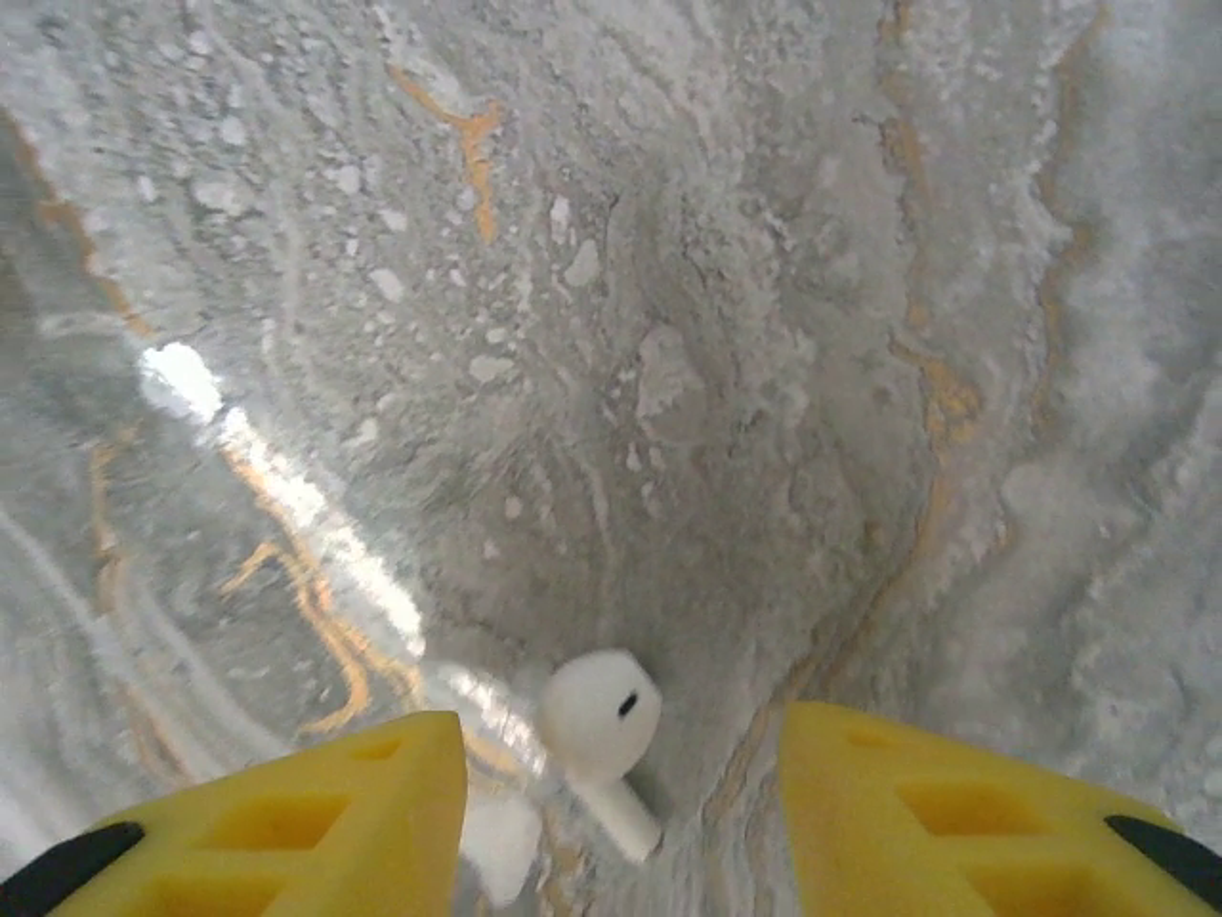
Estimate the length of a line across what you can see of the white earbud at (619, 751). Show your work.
Actual size ~ 1.4 cm
Endpoints: (569, 783), (653, 731)
Size in the image = sqrt((653 - 569)**2 + (783 - 731)**2) = 99 px
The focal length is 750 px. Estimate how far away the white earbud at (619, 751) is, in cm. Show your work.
Distance = focal length * actual size / size in the image = 750 * 1.4 / 99 = 10.6 cm
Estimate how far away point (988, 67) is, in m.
0.078
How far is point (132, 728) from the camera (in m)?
0.114
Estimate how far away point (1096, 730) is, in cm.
9.8
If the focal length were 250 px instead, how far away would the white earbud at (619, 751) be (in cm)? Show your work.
Distance = focal length * actual size / size in the image = 250 * 1.4 / 99 = 3.5 cm
